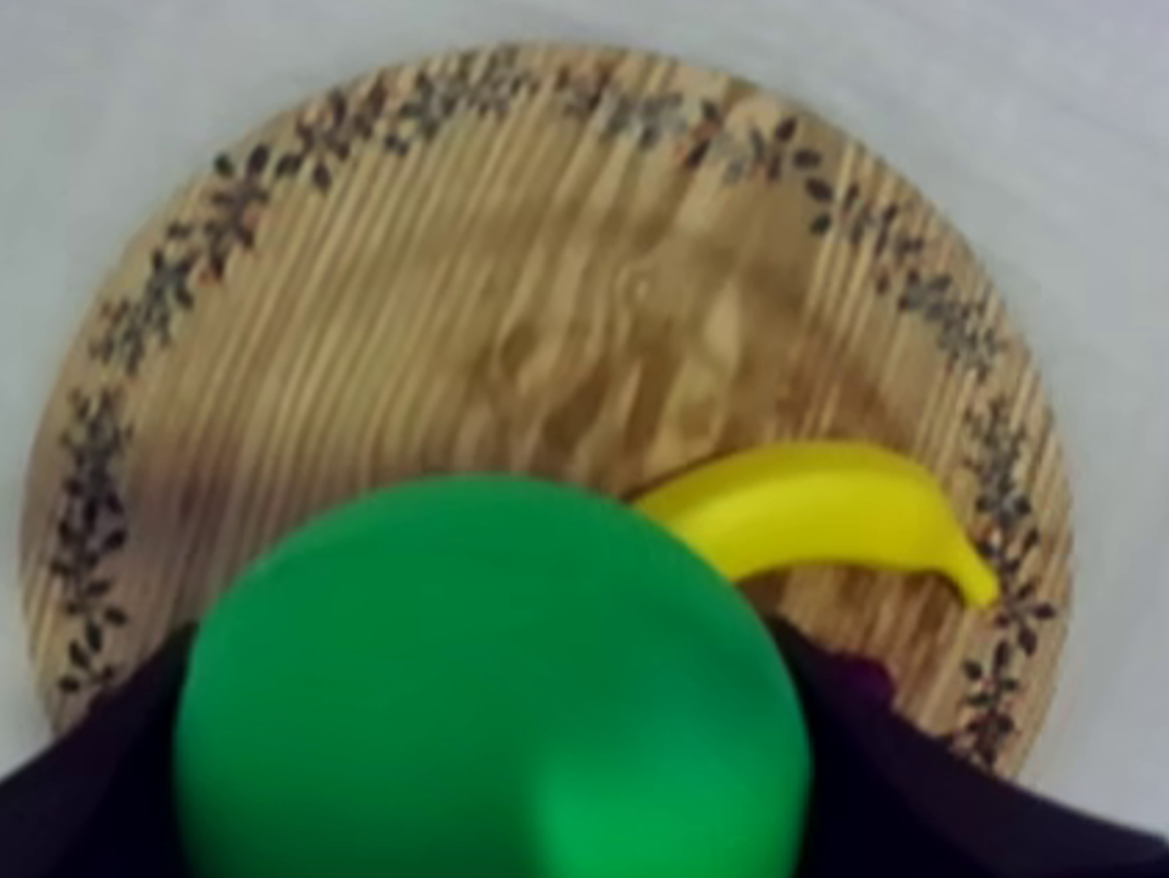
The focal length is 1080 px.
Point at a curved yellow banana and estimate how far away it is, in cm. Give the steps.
Position in the image: (790, 502)
Edge pixels: (815, 561), (828, 442)
Size in the image = √((828 − 815)² + (561 − 442)²) = 120 px
True size ≈ 3.3 cm
Distance from the camera = focal length × true size ÷ size in the image = 1080 × 3.3 ÷ 120 = 29.7 cm
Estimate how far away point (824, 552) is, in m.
0.284
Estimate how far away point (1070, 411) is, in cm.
31.2
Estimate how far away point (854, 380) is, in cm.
31.2
